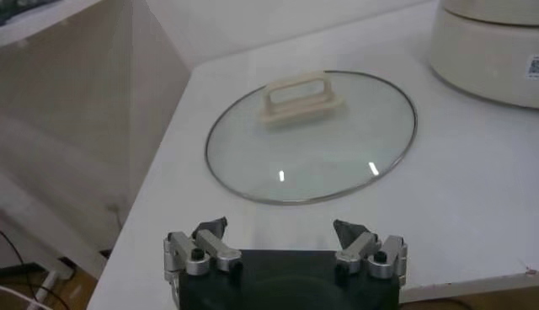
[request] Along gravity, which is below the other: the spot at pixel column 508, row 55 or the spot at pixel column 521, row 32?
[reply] spot at pixel column 508, row 55
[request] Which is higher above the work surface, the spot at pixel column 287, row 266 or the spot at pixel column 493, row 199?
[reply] spot at pixel column 287, row 266
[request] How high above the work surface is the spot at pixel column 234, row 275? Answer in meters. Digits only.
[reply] 0.12
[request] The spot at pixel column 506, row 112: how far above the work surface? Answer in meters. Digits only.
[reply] 0.00
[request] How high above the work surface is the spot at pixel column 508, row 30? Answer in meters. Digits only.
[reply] 0.09
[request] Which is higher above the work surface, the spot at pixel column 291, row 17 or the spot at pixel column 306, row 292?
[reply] spot at pixel column 306, row 292
